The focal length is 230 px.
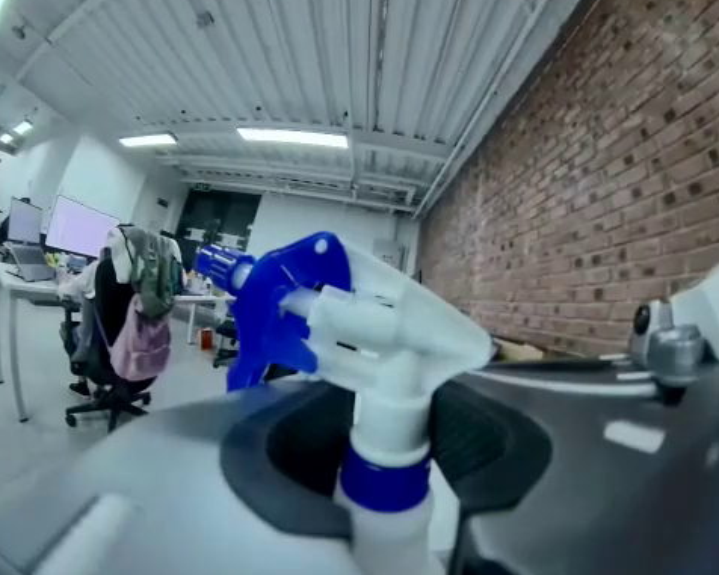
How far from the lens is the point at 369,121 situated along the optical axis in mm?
1812

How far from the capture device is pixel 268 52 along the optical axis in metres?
1.114

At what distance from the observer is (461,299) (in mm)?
1546

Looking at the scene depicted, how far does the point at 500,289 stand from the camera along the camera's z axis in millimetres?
1083

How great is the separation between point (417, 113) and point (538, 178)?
1375mm

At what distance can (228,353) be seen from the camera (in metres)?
2.272

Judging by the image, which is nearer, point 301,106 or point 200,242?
point 301,106

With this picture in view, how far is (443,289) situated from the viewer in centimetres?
194.4

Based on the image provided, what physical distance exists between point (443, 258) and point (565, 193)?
1.396 meters

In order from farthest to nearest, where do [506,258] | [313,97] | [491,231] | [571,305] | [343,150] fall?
[343,150]
[313,97]
[491,231]
[506,258]
[571,305]

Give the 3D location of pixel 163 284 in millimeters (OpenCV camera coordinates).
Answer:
(-873, 13, 865)

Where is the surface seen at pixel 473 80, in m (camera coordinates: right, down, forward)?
(0.838, -1.520, 1.157)

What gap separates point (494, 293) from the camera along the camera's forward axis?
1134 millimetres

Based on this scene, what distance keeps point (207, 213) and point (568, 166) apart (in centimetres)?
417.2

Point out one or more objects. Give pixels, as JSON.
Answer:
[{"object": "spray bottle", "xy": [378, 319]}]

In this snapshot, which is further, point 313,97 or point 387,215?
point 387,215

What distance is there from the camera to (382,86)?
4.665 feet

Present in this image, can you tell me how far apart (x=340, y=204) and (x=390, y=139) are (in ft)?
4.809
